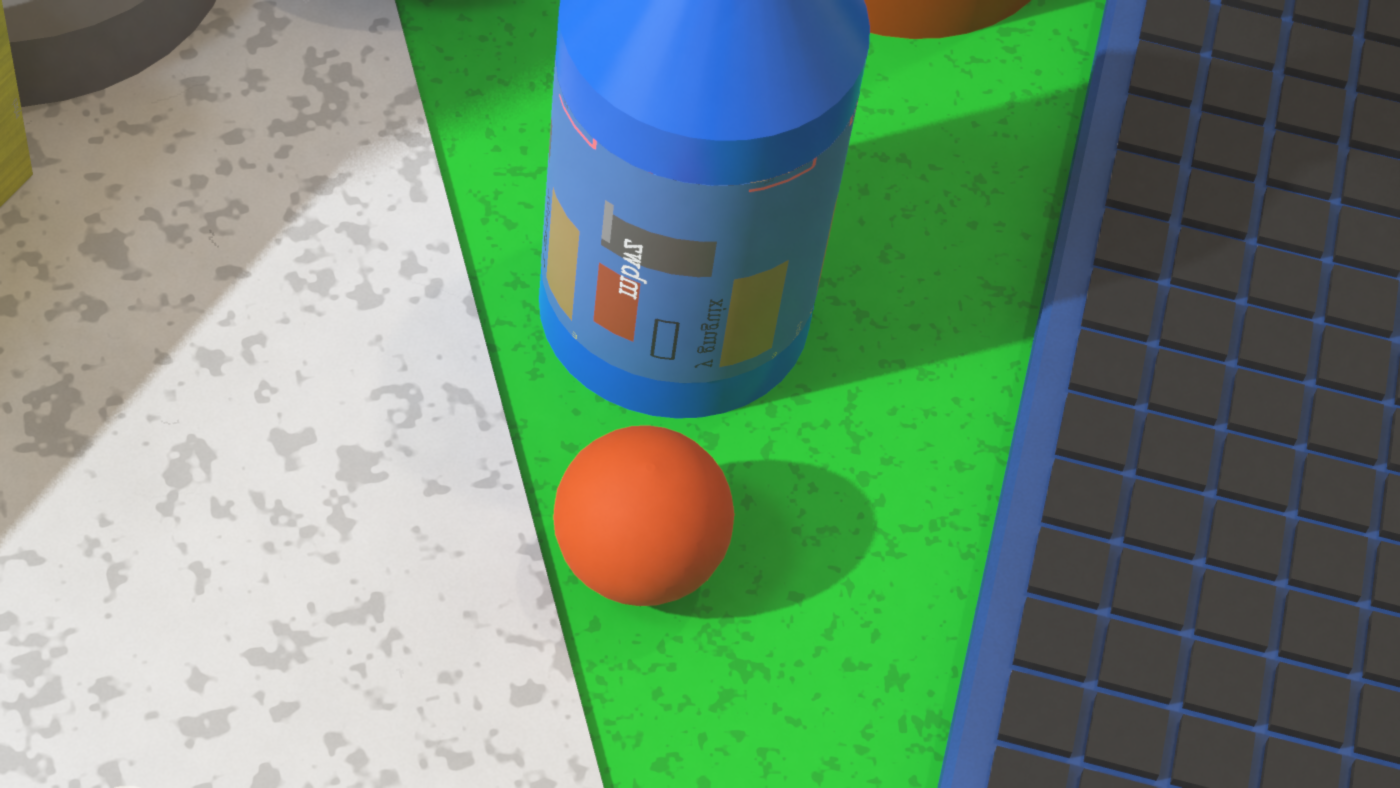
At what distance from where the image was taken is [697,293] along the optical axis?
60.1 centimetres

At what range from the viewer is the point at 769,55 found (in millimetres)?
553

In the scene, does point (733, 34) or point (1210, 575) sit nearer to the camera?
point (733, 34)

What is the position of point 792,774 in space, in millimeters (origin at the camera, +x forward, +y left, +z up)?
(593, -20, -83)

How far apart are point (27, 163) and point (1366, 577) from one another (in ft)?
1.081

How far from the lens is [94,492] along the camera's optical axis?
614 millimetres

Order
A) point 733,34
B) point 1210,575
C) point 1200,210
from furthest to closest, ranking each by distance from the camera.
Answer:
point 1200,210 → point 1210,575 → point 733,34

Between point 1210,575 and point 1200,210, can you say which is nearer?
point 1210,575

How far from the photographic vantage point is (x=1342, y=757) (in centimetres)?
59.2

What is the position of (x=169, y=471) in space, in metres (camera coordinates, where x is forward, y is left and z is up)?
(0.619, 0.120, -0.018)

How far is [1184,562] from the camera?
24.25 inches

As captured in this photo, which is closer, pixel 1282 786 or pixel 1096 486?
pixel 1282 786

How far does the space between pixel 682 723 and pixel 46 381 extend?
0.168 meters

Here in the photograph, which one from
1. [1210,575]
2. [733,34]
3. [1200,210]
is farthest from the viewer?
[1200,210]

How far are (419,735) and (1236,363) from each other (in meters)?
0.213

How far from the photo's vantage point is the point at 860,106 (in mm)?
701

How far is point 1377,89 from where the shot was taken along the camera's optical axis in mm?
698

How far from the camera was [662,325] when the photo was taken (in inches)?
24.09

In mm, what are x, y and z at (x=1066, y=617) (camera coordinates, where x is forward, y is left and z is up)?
(602, -81, -49)

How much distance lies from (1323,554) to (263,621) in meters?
0.238

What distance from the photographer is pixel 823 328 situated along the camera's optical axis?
2.168 ft

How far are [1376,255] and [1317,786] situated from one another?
0.485 ft

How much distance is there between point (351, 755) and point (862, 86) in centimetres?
23.0
